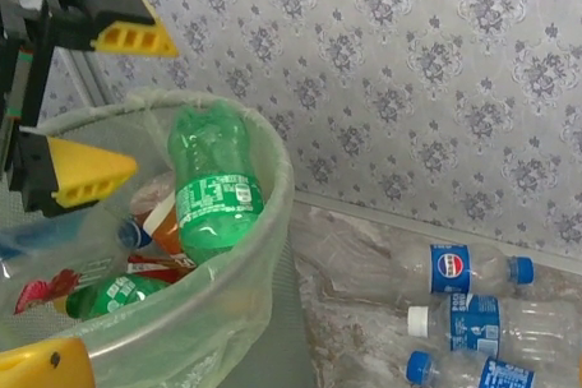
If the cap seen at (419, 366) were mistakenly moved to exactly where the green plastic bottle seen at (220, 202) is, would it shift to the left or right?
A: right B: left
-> B
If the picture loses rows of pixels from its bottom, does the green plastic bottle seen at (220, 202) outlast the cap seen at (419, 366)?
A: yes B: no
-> A
